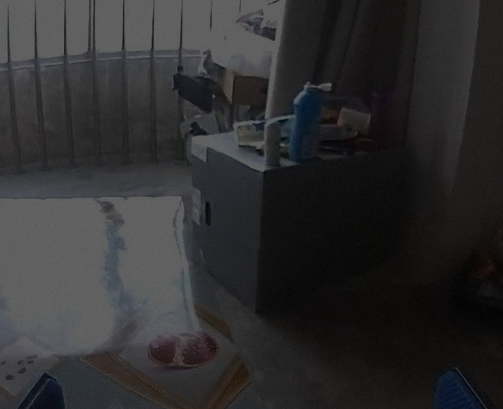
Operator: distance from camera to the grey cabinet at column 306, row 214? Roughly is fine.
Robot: 119 cm.
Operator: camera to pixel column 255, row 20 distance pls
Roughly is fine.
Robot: 173 cm.
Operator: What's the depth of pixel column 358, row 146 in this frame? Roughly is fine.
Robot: 129 cm.
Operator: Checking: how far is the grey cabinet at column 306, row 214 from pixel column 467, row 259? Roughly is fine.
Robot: 61 cm.
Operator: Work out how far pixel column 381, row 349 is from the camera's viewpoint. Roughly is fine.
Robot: 109 cm.
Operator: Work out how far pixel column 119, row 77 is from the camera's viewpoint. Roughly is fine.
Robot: 228 cm.
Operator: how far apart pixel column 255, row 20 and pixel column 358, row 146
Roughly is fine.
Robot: 76 cm.
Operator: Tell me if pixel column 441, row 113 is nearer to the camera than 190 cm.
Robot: Yes.
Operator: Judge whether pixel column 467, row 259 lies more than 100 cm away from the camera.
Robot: Yes.
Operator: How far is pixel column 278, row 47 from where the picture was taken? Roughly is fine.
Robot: 141 cm.
